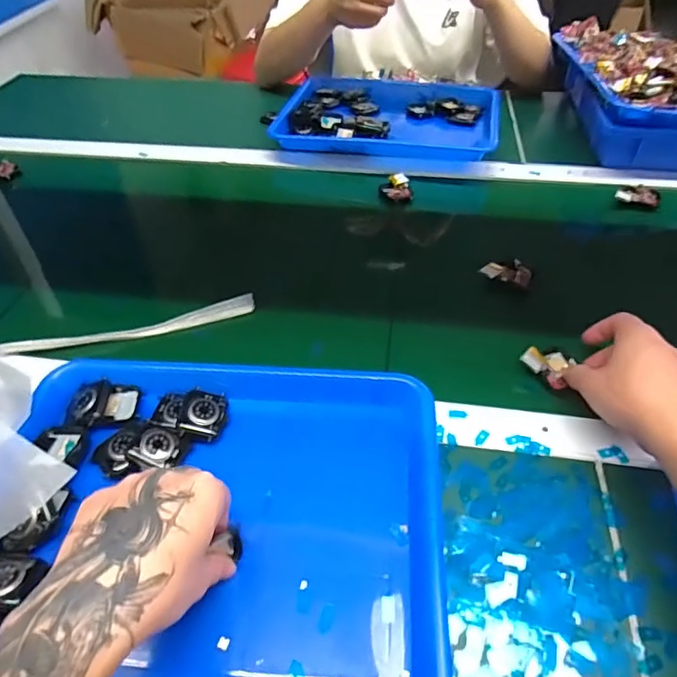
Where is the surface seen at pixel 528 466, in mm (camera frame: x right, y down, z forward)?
(148, 100, 396)

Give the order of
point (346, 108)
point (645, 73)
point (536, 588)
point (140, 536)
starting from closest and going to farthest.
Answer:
point (140, 536) < point (536, 588) < point (645, 73) < point (346, 108)

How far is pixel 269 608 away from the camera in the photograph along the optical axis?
1.090ft

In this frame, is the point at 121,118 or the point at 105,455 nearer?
the point at 105,455

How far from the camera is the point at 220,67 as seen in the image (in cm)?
172.3

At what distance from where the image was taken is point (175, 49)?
5.551 feet

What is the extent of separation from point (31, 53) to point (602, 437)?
1893 millimetres

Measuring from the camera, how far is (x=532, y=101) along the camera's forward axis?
2.901ft

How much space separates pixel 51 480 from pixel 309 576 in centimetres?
19.7

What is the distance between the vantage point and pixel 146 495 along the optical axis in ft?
0.915

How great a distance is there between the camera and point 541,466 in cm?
39.6

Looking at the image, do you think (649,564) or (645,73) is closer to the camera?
(649,564)

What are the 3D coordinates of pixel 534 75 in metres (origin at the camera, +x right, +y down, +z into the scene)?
(0.323, -0.433, 0.824)

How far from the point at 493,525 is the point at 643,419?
0.125 metres

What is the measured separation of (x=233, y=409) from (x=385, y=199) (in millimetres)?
382

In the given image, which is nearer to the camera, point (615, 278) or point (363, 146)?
point (363, 146)

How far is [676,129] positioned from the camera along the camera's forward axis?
0.648 m

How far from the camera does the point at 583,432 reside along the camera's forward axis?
1.375ft

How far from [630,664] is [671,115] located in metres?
0.637

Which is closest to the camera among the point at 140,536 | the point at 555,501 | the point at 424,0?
the point at 140,536

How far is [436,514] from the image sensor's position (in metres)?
0.347

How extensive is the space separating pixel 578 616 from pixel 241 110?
943 mm

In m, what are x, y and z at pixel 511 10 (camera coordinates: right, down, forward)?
(0.254, -0.483, 0.735)
